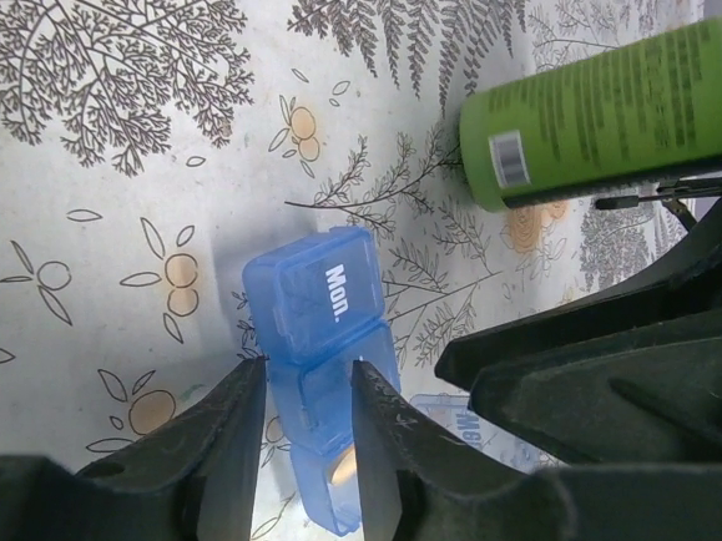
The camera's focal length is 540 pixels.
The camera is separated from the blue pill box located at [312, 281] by 0.139 m.
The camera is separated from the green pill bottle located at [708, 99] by 0.163 m.
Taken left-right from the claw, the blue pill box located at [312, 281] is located 0.002 m right.
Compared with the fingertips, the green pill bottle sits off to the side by 0.124 m right.
